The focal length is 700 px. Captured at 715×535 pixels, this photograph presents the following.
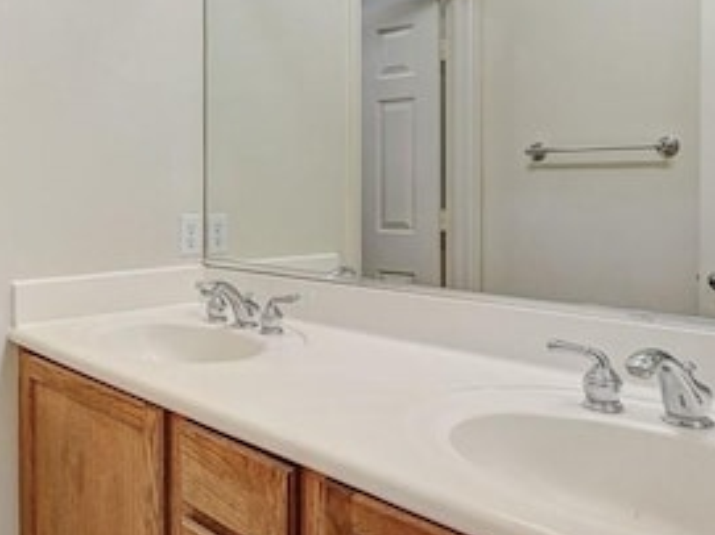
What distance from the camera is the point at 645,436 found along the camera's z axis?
40.8 inches

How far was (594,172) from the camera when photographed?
133 cm

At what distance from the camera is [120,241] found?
5.56 feet

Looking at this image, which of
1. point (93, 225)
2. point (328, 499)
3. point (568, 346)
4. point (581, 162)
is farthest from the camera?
point (93, 225)

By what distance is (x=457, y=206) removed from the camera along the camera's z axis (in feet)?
4.90

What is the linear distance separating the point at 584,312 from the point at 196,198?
103 centimetres

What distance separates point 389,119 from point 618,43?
1.65 feet

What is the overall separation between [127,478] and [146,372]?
0.19 m

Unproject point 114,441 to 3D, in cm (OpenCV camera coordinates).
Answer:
(-44, 31, 123)

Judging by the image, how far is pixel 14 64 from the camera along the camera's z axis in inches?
56.2

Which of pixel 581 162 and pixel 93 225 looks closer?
pixel 581 162

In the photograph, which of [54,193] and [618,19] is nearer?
[618,19]

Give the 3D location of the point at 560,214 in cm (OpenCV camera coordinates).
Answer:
(35, -10, 135)

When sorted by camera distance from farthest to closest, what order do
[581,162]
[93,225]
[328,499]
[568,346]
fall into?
1. [93,225]
2. [581,162]
3. [568,346]
4. [328,499]

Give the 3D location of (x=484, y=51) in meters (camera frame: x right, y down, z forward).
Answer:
(0.24, -0.44, 1.43)

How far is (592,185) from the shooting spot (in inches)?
52.3

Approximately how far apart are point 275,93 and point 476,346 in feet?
2.79

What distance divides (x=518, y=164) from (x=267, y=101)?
0.73 meters

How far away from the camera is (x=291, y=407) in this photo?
1.04 m

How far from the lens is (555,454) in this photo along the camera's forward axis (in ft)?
3.53

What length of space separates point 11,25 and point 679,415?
1.44 metres

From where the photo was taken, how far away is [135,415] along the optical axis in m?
1.18

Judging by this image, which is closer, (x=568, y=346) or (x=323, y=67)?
(x=568, y=346)
